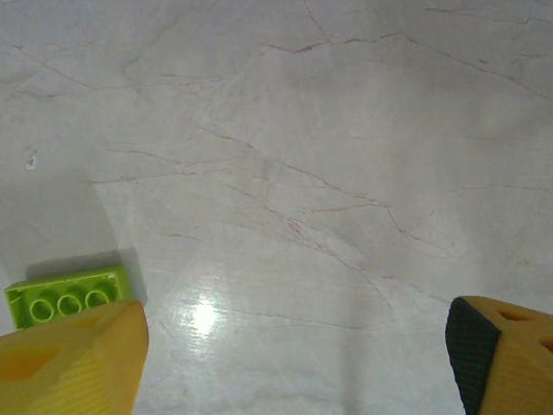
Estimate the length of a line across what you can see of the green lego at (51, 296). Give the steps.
True size ≈ 6.5 cm
Endpoints: (10, 308), (126, 276)
Size in pixels = √((126 − 10)² + (308 − 276)²) = 120 px
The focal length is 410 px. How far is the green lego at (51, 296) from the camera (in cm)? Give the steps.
Depth = focal length × true size / size in pixels = 410 × 6.5 / 120 = 22.2 cm
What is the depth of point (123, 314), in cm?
8.2
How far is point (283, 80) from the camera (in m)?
0.205
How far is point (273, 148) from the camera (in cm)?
21.0
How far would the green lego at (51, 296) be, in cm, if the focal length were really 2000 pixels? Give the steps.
Depth = focal length × true size / size in pixels = 2000 × 6.5 / 120 = 108.3 cm
